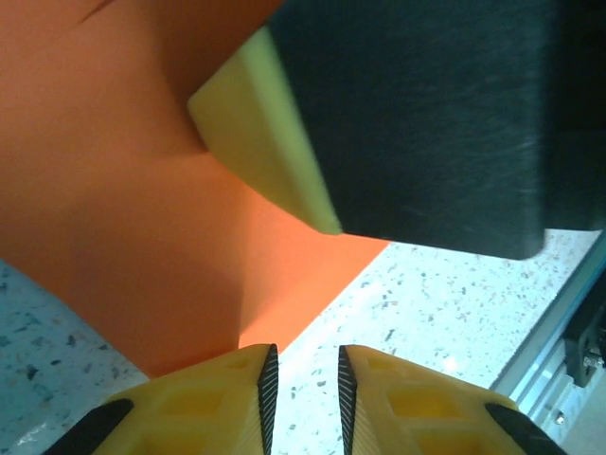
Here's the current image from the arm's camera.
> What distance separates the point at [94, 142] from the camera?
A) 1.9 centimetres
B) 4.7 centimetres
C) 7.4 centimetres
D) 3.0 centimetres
C
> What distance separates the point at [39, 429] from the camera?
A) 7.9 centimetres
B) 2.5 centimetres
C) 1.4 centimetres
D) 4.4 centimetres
A
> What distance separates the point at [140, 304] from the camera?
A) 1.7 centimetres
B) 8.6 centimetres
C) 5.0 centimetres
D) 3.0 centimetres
B
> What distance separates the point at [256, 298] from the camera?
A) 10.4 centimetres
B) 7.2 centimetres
A
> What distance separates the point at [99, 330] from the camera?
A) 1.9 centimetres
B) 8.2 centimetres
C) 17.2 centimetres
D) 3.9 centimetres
B
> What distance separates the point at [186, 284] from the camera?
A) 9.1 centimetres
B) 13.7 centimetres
A
